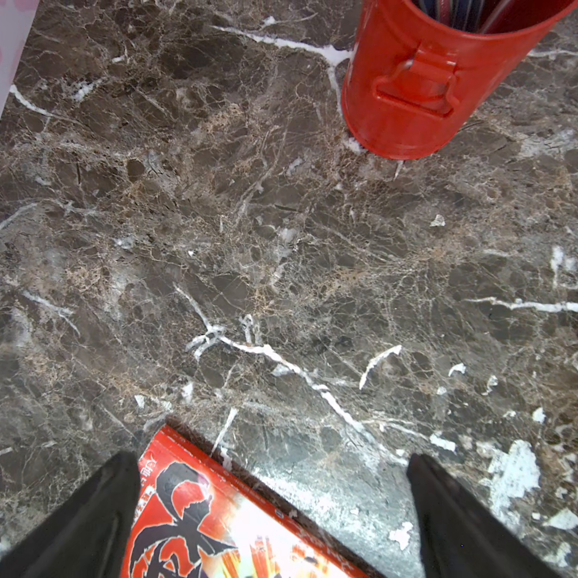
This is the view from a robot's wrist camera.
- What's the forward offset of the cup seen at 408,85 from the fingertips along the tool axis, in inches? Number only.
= 4.9
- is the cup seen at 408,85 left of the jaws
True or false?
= false
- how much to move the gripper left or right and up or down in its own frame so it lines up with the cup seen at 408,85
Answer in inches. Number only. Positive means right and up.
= 2.7, 3.9
